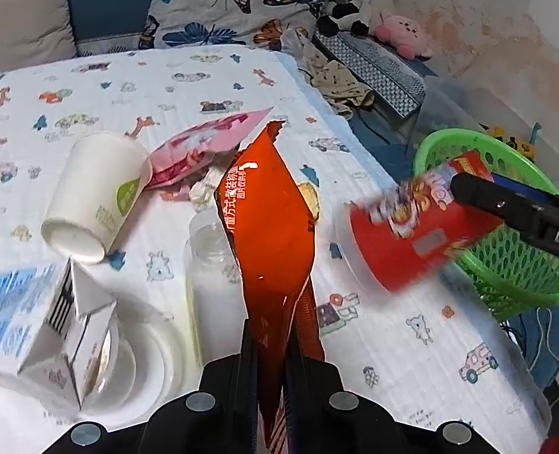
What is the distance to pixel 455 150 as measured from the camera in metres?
0.474

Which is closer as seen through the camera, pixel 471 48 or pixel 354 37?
pixel 471 48

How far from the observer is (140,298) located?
245 mm

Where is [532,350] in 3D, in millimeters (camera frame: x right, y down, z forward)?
(576, 272, 654)

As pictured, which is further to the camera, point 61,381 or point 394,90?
point 394,90

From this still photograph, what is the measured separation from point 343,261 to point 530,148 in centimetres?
85.2

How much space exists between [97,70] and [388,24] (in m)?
1.056

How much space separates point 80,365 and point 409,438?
150mm

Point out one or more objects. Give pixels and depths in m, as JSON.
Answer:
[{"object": "orange wrapper", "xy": [269, 244], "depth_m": 0.099}]

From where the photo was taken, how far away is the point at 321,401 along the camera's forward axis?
7.9cm

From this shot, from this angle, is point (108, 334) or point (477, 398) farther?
point (477, 398)

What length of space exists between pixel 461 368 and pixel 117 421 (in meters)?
0.263

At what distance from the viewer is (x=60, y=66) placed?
44.1 centimetres

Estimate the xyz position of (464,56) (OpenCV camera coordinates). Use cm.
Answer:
(62.1, -57.3, 102.9)

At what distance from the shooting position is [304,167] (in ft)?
1.268

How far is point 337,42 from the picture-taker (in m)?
1.235

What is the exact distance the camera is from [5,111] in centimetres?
34.9

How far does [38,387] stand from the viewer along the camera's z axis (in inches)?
4.79
